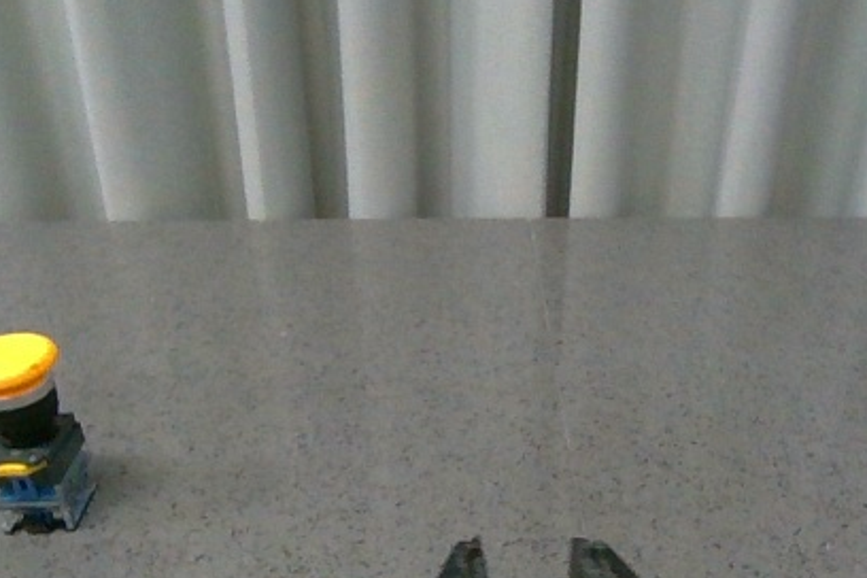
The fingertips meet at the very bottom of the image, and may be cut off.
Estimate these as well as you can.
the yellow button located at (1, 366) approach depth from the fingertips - 19.8 cm.
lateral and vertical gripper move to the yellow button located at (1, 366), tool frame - Left 16.9 cm, down 8.5 cm.
